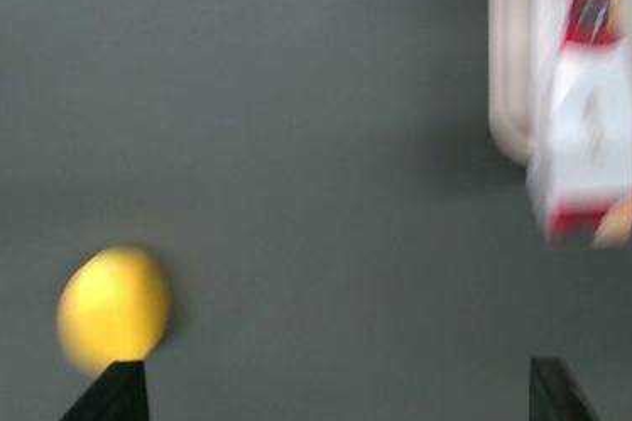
| the box at (605, 41) fingertip range | 0.196 m. |
